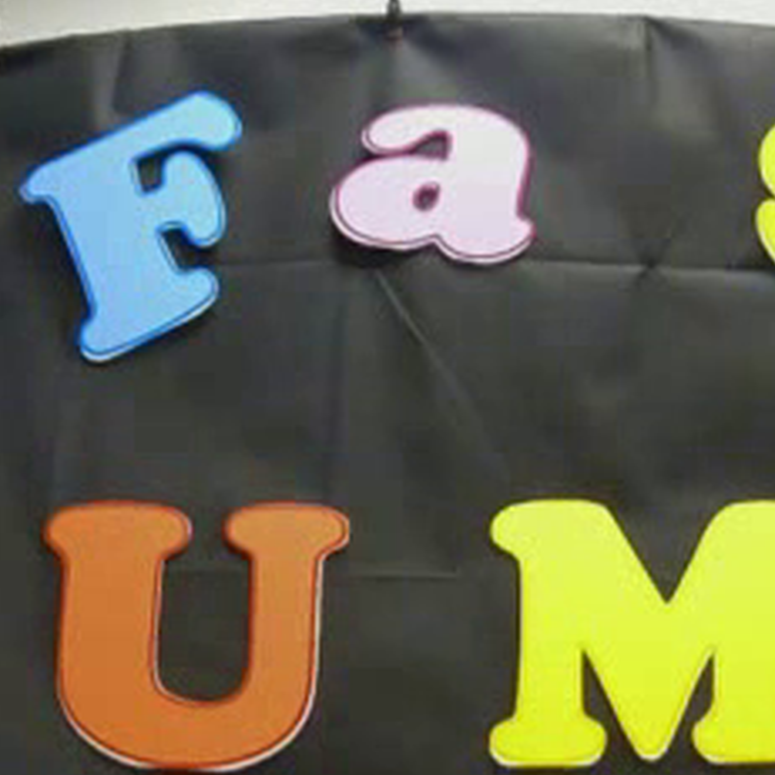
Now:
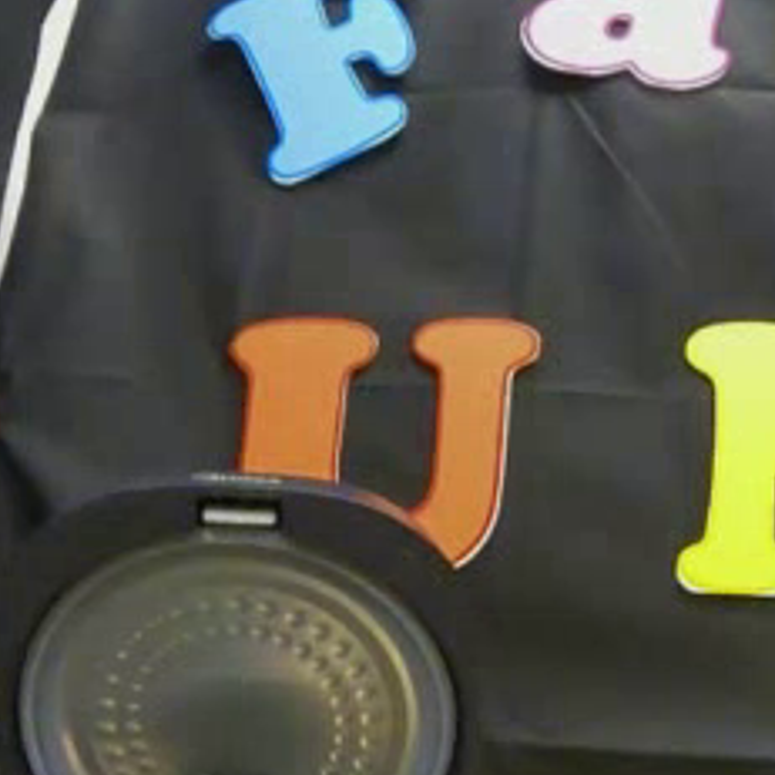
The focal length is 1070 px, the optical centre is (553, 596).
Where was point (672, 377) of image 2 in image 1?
[478, 557]
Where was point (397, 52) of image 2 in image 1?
[208, 222]
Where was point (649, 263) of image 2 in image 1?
[454, 443]
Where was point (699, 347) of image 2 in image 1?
[504, 526]
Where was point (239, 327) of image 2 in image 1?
[54, 509]
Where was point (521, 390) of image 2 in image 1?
[332, 575]
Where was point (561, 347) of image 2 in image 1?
[370, 530]
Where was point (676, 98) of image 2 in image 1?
[480, 273]
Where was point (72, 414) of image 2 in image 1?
out of view
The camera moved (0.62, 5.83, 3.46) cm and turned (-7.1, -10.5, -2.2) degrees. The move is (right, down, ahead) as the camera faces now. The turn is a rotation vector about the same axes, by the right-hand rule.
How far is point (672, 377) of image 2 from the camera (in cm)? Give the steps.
Match in image 1: (478, 557)
Lens distortion: too large to triangulate
Depth ≈ 98.3 cm
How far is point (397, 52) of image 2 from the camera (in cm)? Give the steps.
Match in image 1: (208, 222)
Lens distortion: too large to triangulate
Depth ≈ 103.0 cm
